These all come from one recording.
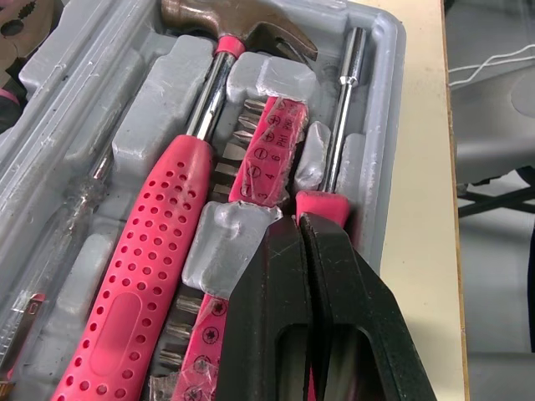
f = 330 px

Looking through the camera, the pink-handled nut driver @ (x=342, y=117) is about 13 centimetres away.
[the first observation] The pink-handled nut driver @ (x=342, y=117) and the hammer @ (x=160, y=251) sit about 8 centimetres from each other.
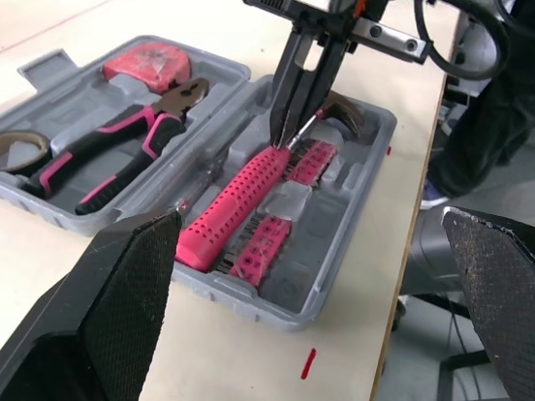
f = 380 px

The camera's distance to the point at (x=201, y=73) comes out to 33 centimetres.
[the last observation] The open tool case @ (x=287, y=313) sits 18 centimetres from the camera.
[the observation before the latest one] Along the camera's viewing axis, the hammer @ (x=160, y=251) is 10 centimetres out.
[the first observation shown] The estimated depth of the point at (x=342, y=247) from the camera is 7 centimetres.
